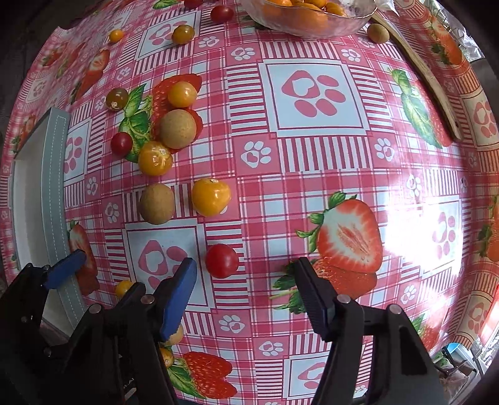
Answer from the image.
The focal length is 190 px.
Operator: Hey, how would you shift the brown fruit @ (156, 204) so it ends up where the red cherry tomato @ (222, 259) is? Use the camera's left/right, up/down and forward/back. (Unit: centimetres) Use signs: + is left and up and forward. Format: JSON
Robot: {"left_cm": -4.2, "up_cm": -3.3, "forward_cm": 0.1}
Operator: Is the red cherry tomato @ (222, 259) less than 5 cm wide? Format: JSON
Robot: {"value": true}
